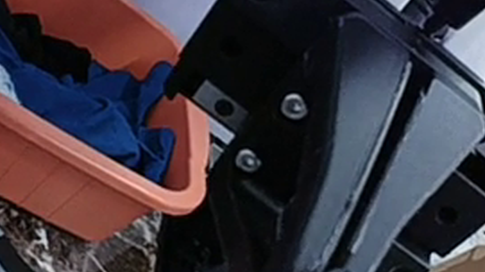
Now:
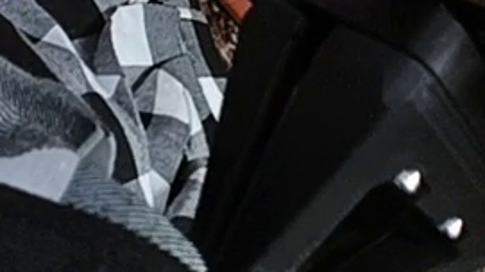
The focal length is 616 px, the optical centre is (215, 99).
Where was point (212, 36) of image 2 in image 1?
[12, 243]
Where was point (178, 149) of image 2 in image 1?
out of view
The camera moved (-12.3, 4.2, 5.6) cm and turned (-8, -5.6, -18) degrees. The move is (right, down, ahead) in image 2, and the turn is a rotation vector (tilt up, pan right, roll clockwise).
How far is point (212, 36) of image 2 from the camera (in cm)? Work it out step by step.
In image 1: (12, 243)
Lens distortion: too large to triangulate
Depth by eye ≈ 39.8 cm
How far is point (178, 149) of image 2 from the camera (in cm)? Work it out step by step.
In image 1: out of view, so can't triangulate
Depth by eye ≈ 28.7 cm
